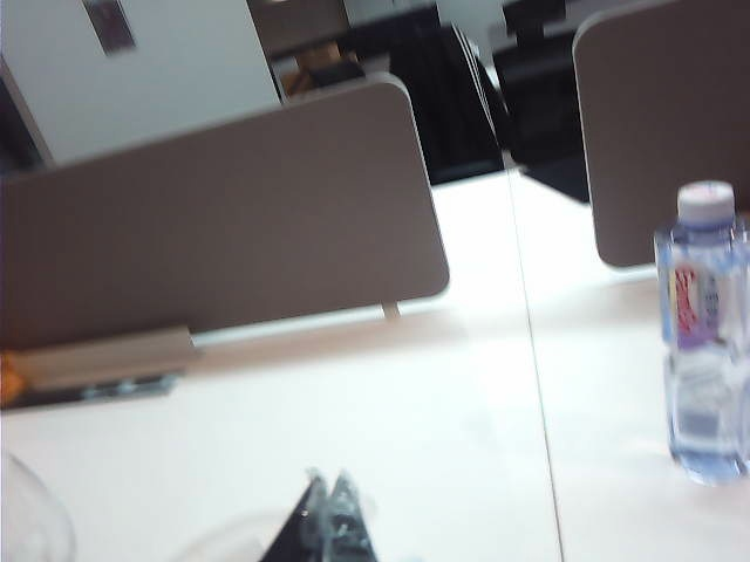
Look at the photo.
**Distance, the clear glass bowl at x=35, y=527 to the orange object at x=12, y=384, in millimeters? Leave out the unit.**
416

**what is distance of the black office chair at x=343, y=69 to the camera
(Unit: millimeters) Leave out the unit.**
2720

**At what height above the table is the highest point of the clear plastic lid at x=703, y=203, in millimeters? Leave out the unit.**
229

